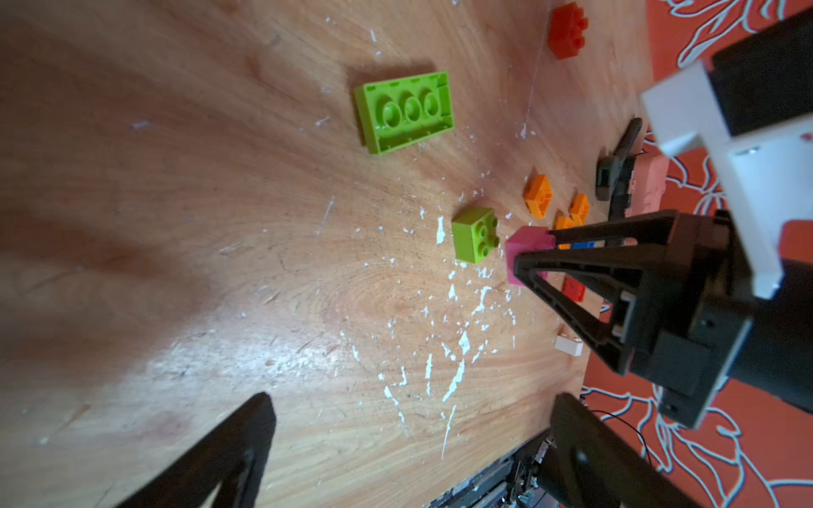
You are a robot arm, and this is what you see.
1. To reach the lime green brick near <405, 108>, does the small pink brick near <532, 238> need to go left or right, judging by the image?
Left
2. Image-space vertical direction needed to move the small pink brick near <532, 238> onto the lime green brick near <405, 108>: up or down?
Up
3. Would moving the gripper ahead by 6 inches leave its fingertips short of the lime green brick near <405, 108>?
No
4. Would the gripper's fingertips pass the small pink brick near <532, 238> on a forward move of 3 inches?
No
